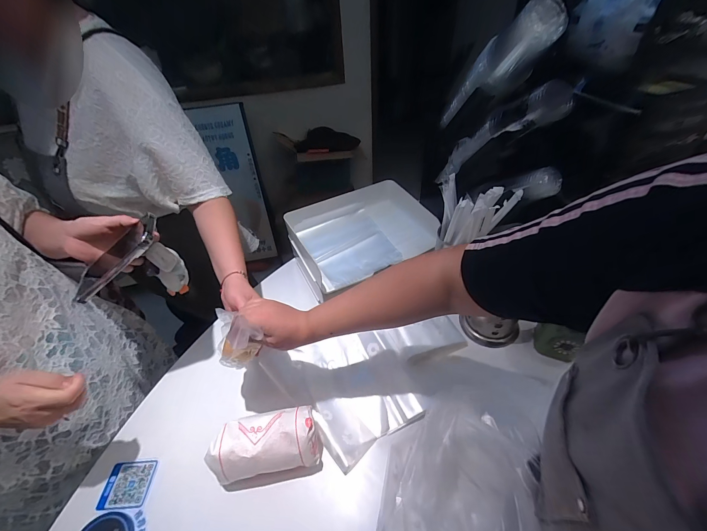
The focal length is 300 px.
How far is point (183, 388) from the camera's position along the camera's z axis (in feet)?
1.979

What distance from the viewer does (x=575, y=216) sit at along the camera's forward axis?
0.820ft

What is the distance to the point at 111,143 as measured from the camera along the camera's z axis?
54.4 centimetres

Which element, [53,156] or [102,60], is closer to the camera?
[102,60]

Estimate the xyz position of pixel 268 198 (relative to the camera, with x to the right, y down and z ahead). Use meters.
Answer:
(-0.456, -0.360, 1.623)

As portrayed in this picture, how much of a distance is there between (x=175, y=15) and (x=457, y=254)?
125.3cm

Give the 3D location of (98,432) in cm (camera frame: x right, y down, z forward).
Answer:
(-46.8, 30.7, 55.5)

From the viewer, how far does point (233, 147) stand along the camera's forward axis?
137.8 centimetres

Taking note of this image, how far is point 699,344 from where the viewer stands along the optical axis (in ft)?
0.583

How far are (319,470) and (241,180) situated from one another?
1.343 meters

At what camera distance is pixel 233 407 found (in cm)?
57.4

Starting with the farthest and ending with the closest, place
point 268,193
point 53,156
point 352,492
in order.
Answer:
point 268,193 → point 53,156 → point 352,492

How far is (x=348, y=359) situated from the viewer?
0.615 meters

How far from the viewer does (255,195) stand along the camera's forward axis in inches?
60.98

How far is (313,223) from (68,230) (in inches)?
18.70

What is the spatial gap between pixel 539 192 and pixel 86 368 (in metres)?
0.845

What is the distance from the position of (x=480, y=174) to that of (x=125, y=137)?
0.671 metres

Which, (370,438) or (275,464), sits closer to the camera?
(275,464)

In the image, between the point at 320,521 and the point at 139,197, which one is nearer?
the point at 320,521

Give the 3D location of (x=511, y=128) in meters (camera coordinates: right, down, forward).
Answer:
(0.271, -0.235, 0.518)

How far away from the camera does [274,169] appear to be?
1.516m

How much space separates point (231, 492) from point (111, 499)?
0.190 metres

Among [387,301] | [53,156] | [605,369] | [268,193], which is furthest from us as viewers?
[268,193]
